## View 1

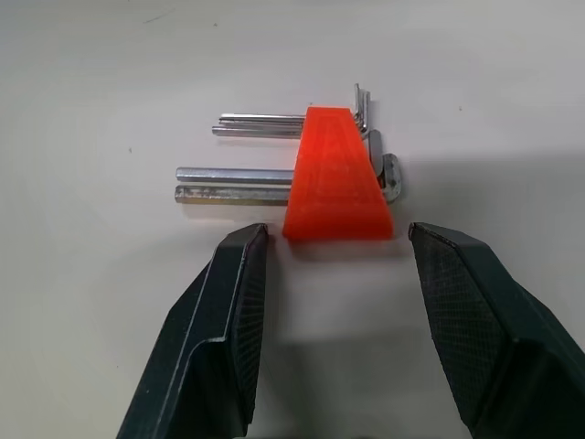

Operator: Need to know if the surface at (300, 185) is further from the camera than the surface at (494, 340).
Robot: Yes
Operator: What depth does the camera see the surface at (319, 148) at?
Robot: Depth: 10.2 centimetres.
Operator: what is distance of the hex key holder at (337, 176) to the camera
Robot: I'd estimate 9.7 centimetres.
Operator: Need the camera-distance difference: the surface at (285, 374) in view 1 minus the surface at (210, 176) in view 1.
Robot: I'd say -2.2 centimetres.
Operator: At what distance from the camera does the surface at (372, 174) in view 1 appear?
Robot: 9.7 centimetres or so.
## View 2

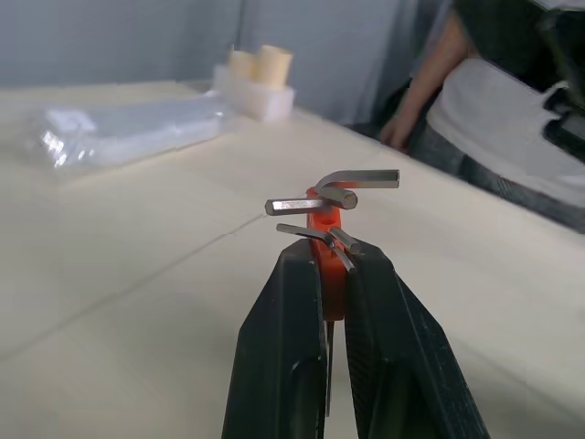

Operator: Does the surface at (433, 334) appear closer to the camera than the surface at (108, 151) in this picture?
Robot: Yes
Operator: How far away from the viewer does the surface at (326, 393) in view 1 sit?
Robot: Somewhere near 8.6 centimetres.
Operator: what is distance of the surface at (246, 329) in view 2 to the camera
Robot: Around 6.7 centimetres.
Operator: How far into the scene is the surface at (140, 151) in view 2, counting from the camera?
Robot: It's about 41.6 centimetres away.
